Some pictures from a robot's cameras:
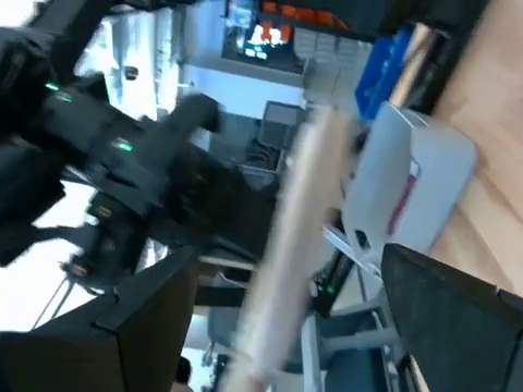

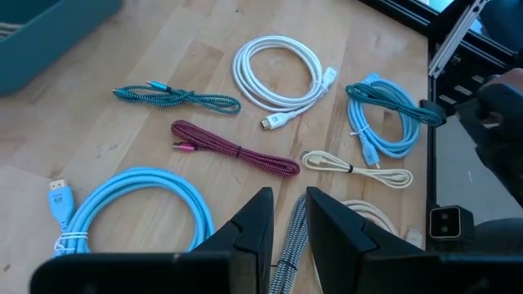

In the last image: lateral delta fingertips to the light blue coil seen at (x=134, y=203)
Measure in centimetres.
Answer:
15.1 cm to the left
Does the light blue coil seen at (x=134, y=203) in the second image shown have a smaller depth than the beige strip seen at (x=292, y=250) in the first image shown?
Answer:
no
